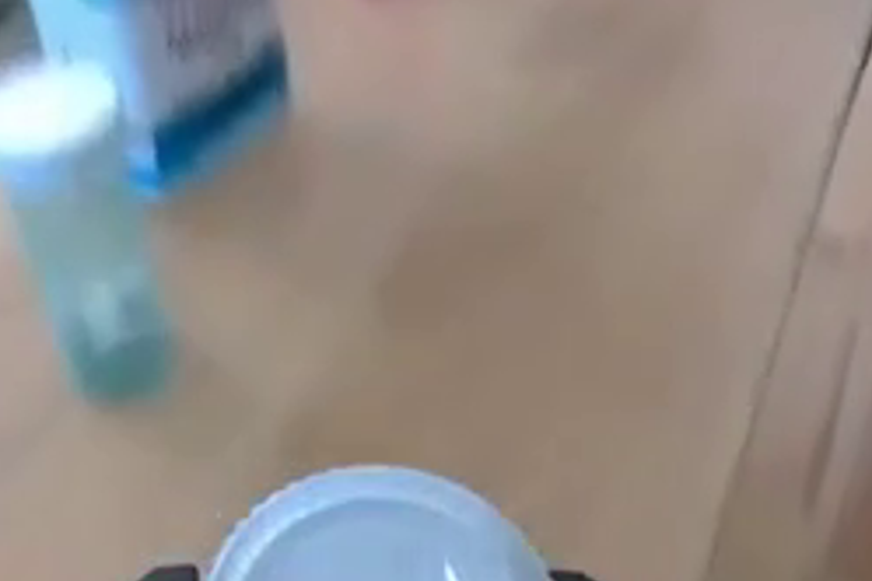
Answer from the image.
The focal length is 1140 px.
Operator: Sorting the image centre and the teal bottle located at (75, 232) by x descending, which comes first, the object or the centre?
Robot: The centre.
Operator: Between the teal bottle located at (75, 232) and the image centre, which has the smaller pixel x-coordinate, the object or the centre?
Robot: The object.
